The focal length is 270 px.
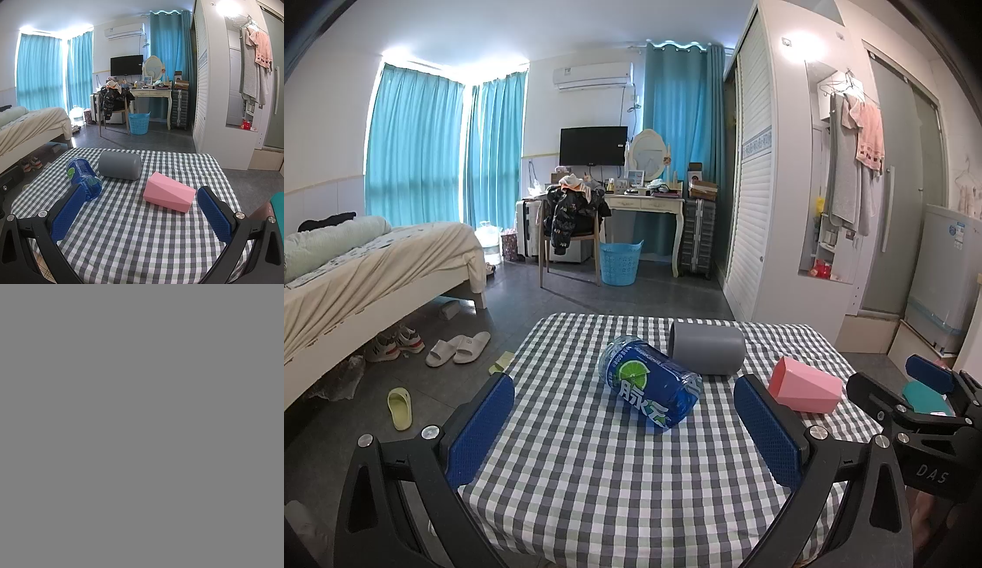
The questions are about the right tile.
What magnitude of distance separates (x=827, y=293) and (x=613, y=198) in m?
1.860

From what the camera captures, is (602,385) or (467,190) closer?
(602,385)

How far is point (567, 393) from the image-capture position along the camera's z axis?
1.042 feet

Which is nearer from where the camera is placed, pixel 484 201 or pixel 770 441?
pixel 770 441

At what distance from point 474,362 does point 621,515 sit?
1.214m

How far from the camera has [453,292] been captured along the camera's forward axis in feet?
4.953

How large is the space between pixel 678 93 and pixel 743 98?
38.90 inches

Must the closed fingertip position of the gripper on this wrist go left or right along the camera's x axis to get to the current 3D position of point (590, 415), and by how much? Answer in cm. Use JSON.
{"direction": "left", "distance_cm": 3.7}

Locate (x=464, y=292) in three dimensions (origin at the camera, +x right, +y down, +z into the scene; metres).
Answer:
(-1.034, -0.043, 1.532)

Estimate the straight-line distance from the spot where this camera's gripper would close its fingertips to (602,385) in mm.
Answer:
222

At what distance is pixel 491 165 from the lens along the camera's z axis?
9.528 ft

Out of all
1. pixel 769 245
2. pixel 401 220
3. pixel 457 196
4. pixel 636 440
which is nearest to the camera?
pixel 636 440

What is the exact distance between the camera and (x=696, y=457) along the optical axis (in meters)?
0.233

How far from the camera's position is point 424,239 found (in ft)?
3.598

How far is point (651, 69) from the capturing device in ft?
6.738

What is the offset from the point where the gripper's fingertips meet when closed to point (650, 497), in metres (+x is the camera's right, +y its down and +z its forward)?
(0.024, 0.142, 0.062)

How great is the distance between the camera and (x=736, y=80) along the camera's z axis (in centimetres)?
154.1

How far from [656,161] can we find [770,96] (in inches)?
63.36

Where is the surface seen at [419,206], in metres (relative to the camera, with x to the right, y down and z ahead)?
(-2.396, -1.081, 2.339)

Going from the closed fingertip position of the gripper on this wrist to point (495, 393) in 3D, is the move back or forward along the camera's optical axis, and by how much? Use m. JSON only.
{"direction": "back", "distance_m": 0.042}

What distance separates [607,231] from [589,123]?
1247mm

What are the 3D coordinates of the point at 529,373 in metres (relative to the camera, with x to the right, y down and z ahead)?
(-0.130, 0.102, 0.347)

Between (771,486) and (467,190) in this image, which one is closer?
(771,486)

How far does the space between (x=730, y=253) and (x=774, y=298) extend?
860 mm

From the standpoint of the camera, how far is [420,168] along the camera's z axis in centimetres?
218.4

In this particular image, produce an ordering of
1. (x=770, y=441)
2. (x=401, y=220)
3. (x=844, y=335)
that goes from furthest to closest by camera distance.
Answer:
1. (x=401, y=220)
2. (x=844, y=335)
3. (x=770, y=441)

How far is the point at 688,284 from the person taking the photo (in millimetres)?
2270
